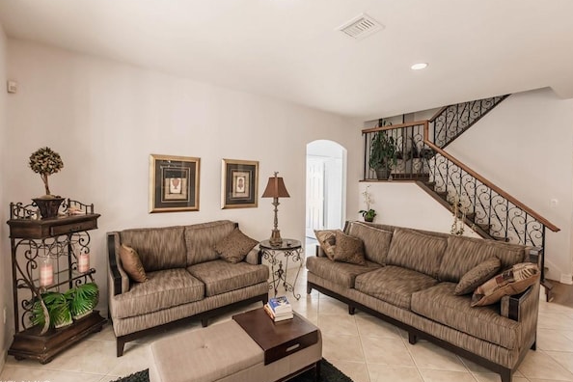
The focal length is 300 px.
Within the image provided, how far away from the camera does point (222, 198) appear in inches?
161

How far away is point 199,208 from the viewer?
3.91 metres

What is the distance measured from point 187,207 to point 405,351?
9.41 ft

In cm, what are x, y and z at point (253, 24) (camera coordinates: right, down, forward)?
(-27, -134, 242)

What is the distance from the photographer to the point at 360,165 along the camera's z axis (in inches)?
238

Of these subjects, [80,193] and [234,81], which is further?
[234,81]

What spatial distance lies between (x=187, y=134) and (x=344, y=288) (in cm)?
266

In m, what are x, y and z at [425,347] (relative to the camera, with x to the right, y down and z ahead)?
(1.26, 1.42, 2.66)

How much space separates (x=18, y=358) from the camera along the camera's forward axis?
241 cm

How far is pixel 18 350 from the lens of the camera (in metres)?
2.39

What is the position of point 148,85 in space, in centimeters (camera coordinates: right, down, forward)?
(-160, -123, 350)

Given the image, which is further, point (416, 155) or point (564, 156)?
point (416, 155)

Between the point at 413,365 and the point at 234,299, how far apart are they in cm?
179

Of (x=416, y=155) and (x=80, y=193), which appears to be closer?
(x=80, y=193)

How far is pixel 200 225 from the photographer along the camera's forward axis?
3.75 meters

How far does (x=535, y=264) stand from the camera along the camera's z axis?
2.45 m

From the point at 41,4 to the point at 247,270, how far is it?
2.85m

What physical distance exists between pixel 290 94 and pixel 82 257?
10.5ft

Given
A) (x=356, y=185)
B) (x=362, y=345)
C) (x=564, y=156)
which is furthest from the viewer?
(x=356, y=185)

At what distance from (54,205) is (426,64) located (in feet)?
12.4

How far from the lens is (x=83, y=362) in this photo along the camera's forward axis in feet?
7.99

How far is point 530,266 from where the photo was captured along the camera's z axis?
7.30 feet

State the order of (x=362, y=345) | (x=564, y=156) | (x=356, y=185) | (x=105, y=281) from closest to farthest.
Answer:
(x=362, y=345) → (x=105, y=281) → (x=564, y=156) → (x=356, y=185)
